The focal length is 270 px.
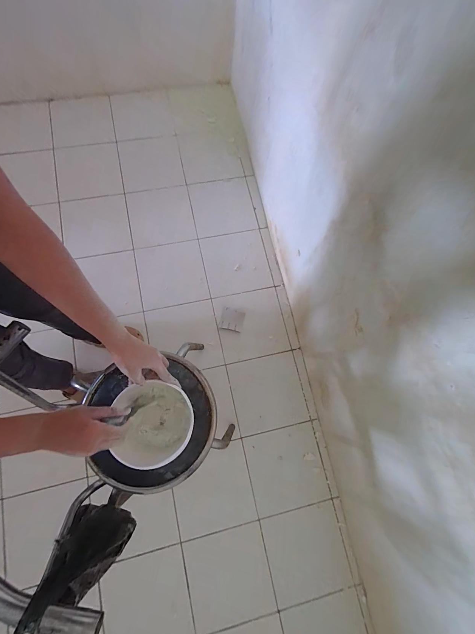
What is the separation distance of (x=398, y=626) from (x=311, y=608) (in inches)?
13.80

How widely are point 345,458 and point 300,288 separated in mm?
690

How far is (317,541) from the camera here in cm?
128.8

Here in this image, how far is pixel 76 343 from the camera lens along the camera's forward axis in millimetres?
1094

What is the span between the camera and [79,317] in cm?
41.1

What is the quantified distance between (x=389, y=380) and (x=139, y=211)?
1424 millimetres

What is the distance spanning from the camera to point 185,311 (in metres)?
1.224

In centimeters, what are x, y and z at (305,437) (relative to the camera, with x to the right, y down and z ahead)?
(29.0, 51.8, 114.3)

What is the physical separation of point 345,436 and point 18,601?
0.898 meters

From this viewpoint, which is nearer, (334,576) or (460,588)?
(460,588)

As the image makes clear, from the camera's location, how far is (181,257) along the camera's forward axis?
4.269ft

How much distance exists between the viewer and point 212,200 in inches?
56.31

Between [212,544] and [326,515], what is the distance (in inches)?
23.69

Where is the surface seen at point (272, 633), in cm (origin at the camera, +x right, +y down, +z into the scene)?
(14.2, 127.7, 105.7)

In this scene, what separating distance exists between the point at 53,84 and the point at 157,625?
261.5cm

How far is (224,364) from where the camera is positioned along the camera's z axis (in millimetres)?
1171

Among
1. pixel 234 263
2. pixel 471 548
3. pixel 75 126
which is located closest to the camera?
pixel 471 548

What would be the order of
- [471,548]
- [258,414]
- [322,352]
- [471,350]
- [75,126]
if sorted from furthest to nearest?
[75,126] → [258,414] → [322,352] → [471,548] → [471,350]

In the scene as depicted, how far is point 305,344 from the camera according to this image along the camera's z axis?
1.157 meters

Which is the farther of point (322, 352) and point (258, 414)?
point (258, 414)

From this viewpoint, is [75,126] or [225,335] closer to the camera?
[225,335]

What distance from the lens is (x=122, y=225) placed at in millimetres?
1333

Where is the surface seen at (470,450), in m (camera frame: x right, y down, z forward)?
(0.417, 0.240, 0.480)
